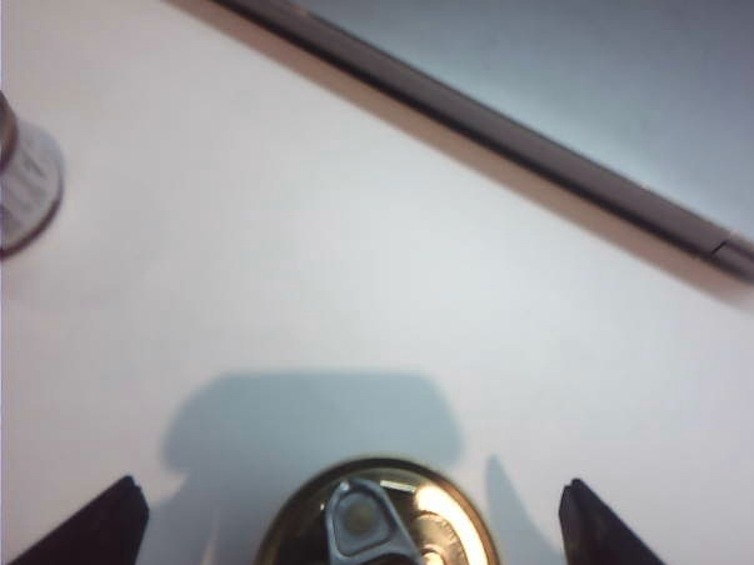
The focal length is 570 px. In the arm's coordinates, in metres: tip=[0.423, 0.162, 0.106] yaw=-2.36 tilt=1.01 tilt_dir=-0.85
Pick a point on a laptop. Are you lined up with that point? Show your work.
Laptop: at (648, 93)
Spot straight below the gripper: (350, 523)
Gap right in the image ≈ 0.097 m
Gap up in the image ≈ 0.143 m
Image right, in the arm's axes = (cos(yaw), sin(yaw)) = (cos(-2.36), sin(-2.36)) = (-0.710, -0.704)
Image up, in the arm's axes = (-sin(yaw), cos(yaw)) = (0.704, -0.710)
Move = gap right · image right + gap up · image up = 0.097 · (-0.710, -0.704) + 0.143 · (0.704, -0.710) = (0.032, -0.170) m
Target = tip + move = (0.423, 0.162) + (0.032, -0.170) = (0.455, -0.008) m
Length of the move = √(0.032² + (-0.170)²) = 0.173 m
Lined up (within 0.02 m)? 0.173 ≥ 0.02, so no
